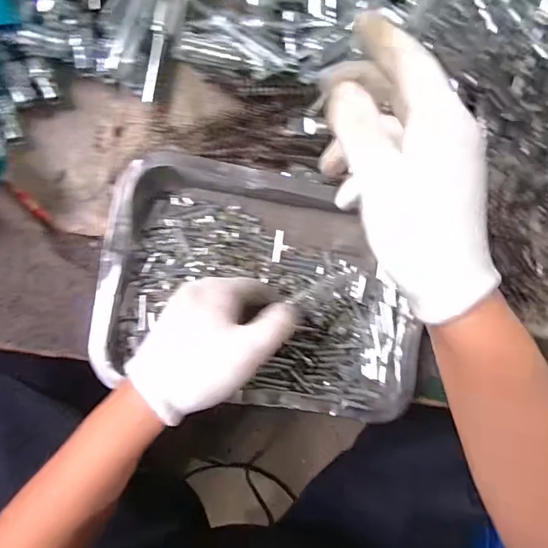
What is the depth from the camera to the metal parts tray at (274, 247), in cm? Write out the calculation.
Opposite edges: (96, 284), (422, 329)
Real size across the view ~ 26.9 cm
Apparent size = sqrt((422 - 96)**2 + (329 - 284)**2) = 329 px
Focal length ~ 440 px
Distance = focal length * real size / apparent size = 440 * 26.9 / 329 = 36.0 cm
